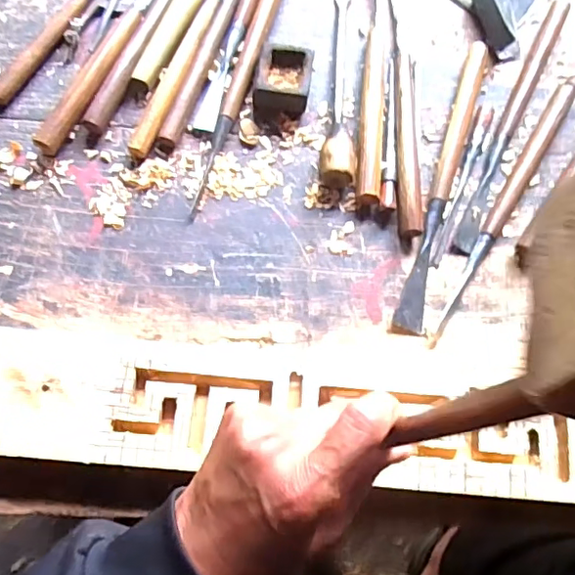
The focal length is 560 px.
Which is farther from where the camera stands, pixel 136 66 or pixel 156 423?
pixel 136 66

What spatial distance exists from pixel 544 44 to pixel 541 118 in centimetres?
7.2

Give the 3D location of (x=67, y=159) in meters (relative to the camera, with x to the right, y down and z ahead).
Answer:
(-0.177, -0.103, 0.448)

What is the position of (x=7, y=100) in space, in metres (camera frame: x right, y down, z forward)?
(-0.229, -0.153, 0.453)

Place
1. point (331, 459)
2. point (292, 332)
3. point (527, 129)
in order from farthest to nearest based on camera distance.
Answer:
point (527, 129) > point (292, 332) > point (331, 459)

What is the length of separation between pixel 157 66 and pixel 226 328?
0.23 metres

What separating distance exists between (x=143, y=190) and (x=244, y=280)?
4.35 inches

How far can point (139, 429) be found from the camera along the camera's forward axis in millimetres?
374

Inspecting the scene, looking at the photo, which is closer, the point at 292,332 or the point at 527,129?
the point at 292,332

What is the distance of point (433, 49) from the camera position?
500mm

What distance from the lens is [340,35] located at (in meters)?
0.49

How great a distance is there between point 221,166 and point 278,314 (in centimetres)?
13.0

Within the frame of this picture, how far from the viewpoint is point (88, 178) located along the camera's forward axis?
1.461 ft

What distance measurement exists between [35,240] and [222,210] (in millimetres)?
145

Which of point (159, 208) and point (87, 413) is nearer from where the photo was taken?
point (87, 413)

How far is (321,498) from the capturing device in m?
0.26

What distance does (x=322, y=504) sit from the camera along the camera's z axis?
26.3cm

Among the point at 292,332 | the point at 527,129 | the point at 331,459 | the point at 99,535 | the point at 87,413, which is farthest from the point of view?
the point at 527,129

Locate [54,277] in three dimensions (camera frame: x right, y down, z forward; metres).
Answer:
(-0.176, -0.008, 0.422)

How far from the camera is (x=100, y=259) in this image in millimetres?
426

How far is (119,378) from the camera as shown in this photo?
0.37m

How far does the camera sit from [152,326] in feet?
1.36

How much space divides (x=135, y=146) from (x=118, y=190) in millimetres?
37
